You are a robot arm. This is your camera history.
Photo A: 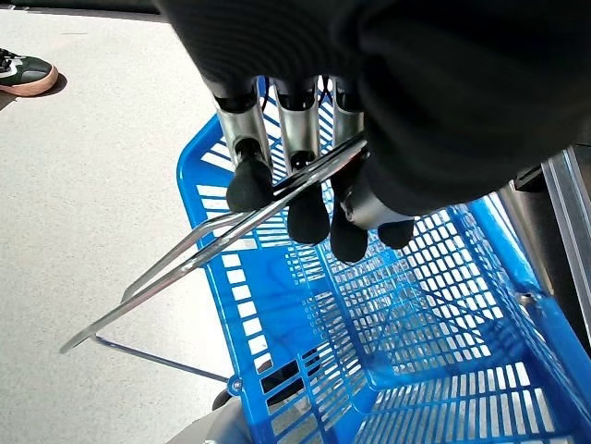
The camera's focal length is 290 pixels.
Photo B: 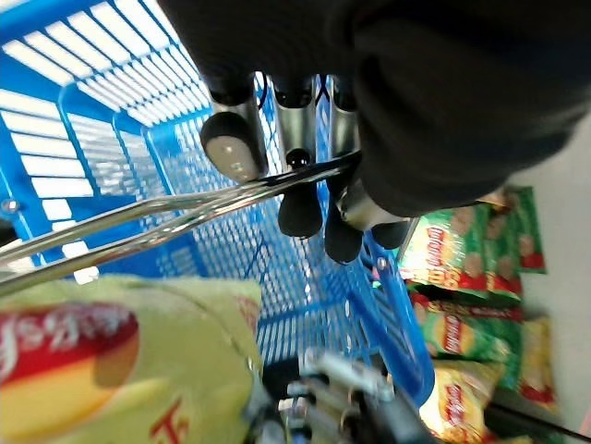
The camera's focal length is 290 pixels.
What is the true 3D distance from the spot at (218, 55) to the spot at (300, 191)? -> roughly 6 cm
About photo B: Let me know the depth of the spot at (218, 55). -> Roughly 7 cm.
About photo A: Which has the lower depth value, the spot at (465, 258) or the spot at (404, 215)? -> The spot at (404, 215) sits closer.
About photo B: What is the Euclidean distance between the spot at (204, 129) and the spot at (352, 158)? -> I get 5 cm.
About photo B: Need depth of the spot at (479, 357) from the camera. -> Around 58 cm.
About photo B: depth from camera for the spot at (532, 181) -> 59 cm from the camera.
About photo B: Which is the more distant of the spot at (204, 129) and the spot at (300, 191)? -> The spot at (300, 191) is further away.
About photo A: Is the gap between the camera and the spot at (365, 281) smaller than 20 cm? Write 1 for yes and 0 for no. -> 0
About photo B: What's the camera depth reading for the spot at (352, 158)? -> Estimated at 11 cm.
